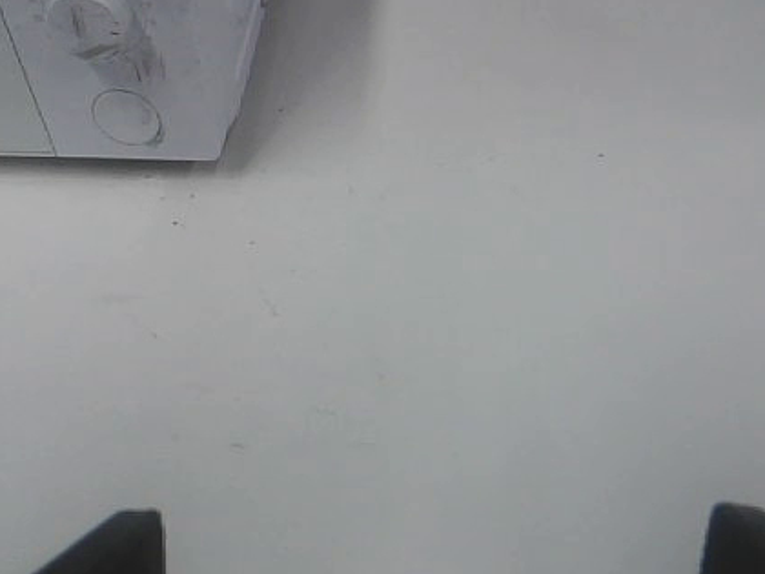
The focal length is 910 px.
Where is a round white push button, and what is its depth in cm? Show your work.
Pixel: (128, 117)
Edge pixels: (93, 117), (159, 117)
Apparent size = 159 - 93 = 66 px
Physical size ≈ 3.6 cm
Distance = focal length · physical size / apparent size = 910 · 3.6 / 66 = 49.6 cm
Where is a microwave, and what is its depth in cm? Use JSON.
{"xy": [2, 44], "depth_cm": 46.6}
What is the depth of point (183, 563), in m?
0.38
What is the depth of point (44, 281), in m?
0.48
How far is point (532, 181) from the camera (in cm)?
53.9
